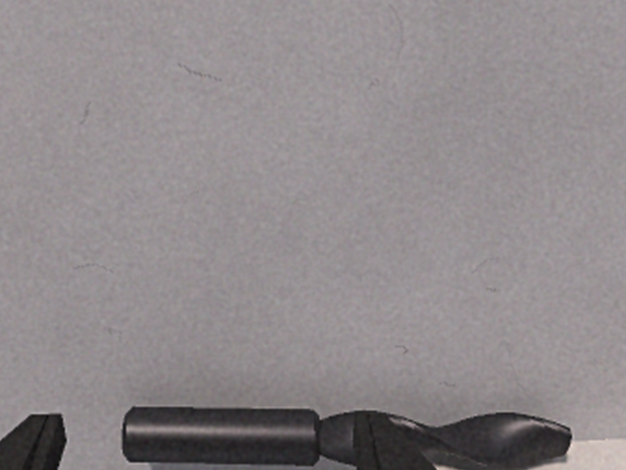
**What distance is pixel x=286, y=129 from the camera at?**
Around 5.4 inches.

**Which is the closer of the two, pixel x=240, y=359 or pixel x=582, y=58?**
Pixel x=582, y=58.

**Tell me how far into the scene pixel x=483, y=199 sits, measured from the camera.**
Around 5.7 inches.

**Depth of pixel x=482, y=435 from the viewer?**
Around 6.5 inches.

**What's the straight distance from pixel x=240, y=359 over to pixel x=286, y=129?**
Around 2.2 inches.

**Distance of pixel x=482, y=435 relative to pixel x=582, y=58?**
Around 3.3 inches.

